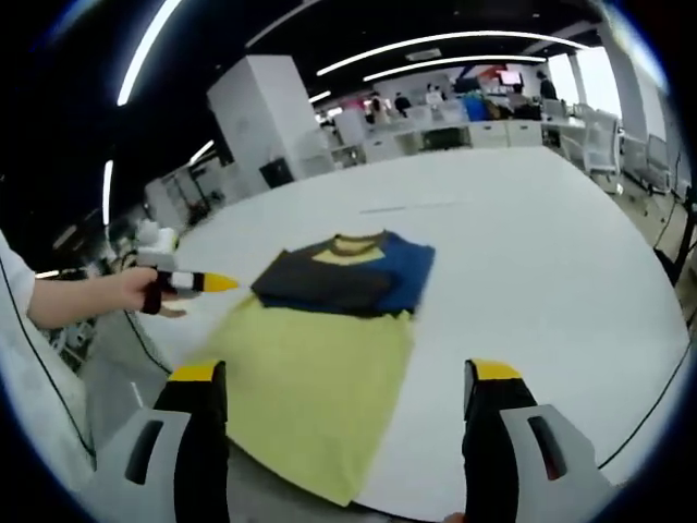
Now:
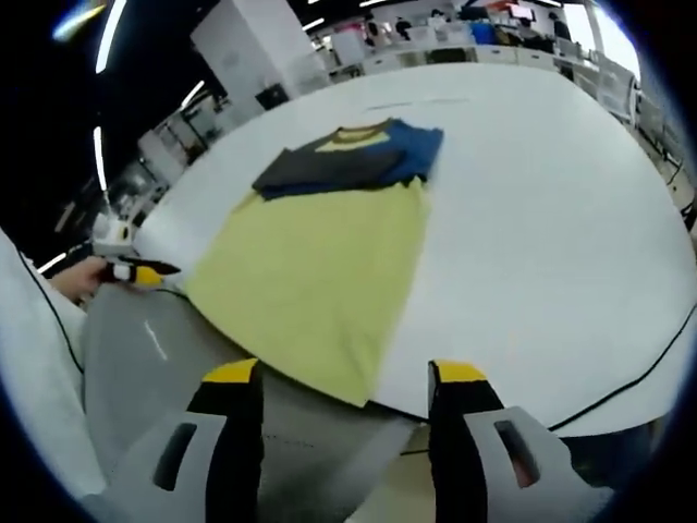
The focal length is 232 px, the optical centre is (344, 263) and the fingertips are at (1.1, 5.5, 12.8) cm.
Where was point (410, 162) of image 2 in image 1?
[400, 289]
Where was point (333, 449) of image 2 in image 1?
out of view
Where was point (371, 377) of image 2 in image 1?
[355, 483]
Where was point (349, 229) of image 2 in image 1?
[340, 359]
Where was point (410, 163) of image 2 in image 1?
[400, 291]
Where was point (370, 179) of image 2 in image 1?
[363, 305]
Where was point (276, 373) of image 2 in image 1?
[266, 469]
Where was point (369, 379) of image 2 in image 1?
[353, 485]
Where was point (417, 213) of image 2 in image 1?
[402, 350]
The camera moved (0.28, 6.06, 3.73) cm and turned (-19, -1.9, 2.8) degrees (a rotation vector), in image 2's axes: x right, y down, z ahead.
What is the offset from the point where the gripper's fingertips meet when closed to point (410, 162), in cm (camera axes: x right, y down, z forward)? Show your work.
Same point in image 1: (400, 289)
Lens distortion: too large to triangulate
Estimated depth: about 27.6 cm
Right of the camera: about 8.6 cm
Down from the camera: about -13.2 cm
From the fingertips = (right, down, depth) - fingertips = (8.6, -13.2, 27.6) - (1.1, 5.5, 12.8) = (7.5, -18.7, 14.8) cm
Between the fingers? no
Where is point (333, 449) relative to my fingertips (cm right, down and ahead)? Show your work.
Same point in image 1: out of view, so can't triangulate
Estimated depth: about 13.4 cm
Right of the camera: about -0.8 cm
Down from the camera: about 14.2 cm
From the fingertips = (right, down, depth) - fingertips = (-0.8, 14.2, 13.4) - (1.1, 5.5, 12.8) = (-1.9, 8.7, 0.6) cm
Between the fingers? no
